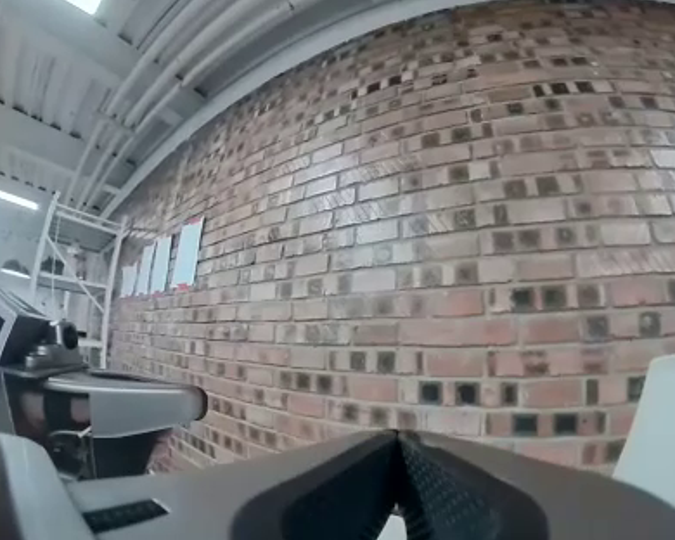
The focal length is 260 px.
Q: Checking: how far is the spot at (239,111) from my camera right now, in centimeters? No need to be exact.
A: 121 cm
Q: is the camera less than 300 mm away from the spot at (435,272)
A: Nope
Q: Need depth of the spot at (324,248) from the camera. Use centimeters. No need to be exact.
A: 68 cm
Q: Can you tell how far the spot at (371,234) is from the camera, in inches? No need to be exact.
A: 24 in
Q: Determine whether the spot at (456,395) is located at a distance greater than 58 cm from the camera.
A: Nope
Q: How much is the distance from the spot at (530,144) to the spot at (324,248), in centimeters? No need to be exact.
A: 55 cm
